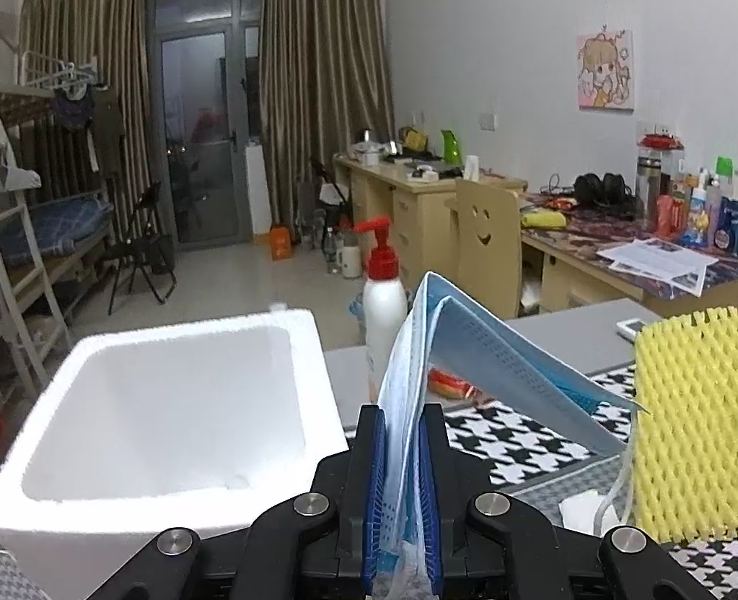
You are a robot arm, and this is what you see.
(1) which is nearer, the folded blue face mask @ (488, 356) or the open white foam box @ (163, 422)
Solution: folded blue face mask
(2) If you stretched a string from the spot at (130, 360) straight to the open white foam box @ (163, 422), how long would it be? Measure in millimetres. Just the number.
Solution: 53
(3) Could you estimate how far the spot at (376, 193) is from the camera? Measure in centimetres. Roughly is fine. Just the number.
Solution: 257
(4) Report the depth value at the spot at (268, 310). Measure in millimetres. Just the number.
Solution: 2542
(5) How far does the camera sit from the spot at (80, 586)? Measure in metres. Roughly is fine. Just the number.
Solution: 0.14
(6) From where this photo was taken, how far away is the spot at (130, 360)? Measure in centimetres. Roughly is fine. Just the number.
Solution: 27
